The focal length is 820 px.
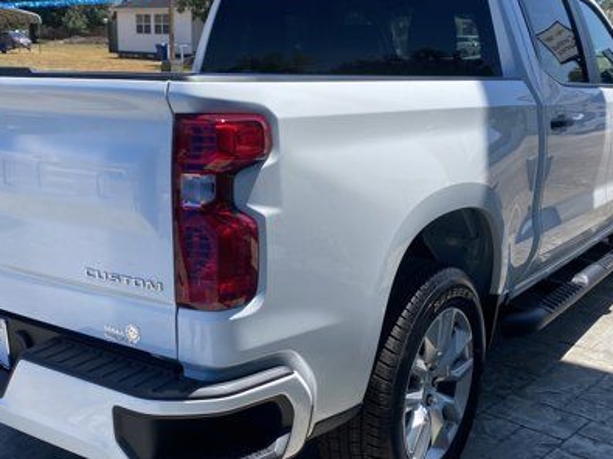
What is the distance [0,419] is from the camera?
8.16 feet

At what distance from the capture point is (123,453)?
2163mm

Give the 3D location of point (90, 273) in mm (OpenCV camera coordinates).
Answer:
(-607, 124, 2292)

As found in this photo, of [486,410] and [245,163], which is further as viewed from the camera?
[486,410]

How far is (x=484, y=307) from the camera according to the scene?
3650 mm

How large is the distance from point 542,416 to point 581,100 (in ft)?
5.20

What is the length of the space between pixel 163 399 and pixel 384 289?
0.84 meters

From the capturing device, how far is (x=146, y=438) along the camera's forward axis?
6.99 feet

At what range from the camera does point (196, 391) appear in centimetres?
210

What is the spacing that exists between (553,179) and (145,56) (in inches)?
2034

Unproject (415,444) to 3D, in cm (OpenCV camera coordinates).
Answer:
(40, 80, 305)

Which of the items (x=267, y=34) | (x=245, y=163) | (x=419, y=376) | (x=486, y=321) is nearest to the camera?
(x=245, y=163)

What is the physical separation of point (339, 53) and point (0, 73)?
202 centimetres

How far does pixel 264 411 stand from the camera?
228cm

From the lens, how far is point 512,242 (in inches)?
141

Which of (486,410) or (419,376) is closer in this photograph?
(419,376)

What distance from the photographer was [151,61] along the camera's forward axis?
50027 mm

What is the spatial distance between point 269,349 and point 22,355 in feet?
2.41

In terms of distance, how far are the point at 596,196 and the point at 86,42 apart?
252 feet

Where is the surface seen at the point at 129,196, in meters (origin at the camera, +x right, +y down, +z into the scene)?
(-0.47, -0.09, 2.15)

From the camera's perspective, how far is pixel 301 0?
4245mm

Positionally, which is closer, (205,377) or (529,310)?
(205,377)

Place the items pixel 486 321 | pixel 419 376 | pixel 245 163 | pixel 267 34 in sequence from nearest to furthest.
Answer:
pixel 245 163, pixel 419 376, pixel 486 321, pixel 267 34
